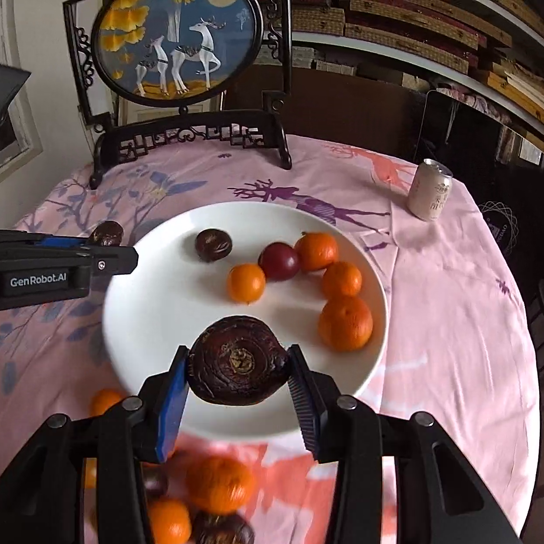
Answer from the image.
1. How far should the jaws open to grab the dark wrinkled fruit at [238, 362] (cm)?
approximately 4.1 centimetres
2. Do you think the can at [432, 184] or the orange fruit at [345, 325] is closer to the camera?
the orange fruit
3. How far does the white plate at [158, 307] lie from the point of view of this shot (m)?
approximately 0.250 metres
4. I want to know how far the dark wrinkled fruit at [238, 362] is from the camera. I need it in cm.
approximately 10.5 centimetres
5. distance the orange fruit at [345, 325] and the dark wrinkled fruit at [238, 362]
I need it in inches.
approximately 4.7 inches
